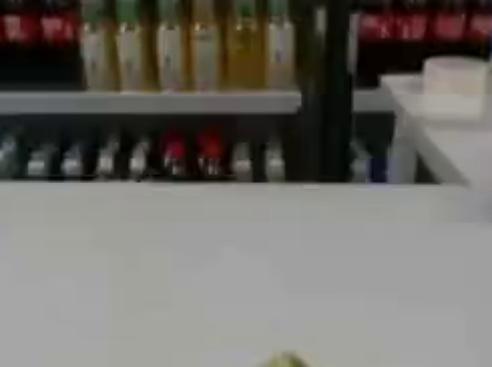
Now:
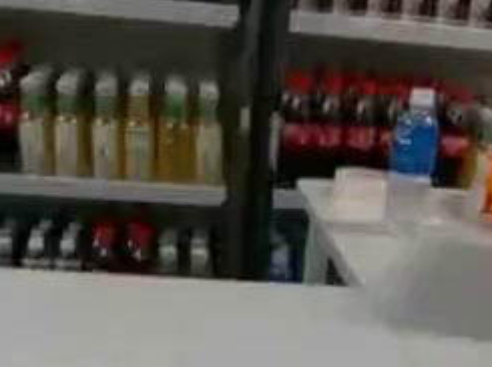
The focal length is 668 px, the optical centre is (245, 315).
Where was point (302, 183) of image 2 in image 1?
[386, 80]
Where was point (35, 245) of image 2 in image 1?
[104, 166]
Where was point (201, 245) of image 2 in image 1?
[276, 156]
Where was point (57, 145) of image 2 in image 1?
[120, 57]
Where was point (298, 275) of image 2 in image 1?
[383, 181]
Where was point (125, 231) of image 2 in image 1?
[196, 146]
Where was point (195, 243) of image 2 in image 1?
[270, 155]
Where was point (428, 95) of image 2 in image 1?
out of view
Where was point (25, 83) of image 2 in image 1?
out of view
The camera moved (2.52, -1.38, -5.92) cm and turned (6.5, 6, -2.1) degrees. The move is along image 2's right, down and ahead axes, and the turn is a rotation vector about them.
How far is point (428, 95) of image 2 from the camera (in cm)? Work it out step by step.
In image 1: out of view, so can't triangulate
Depth ~ 92.6 cm
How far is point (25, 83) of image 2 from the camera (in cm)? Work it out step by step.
In image 1: out of view, so can't triangulate
Depth ~ 133.9 cm
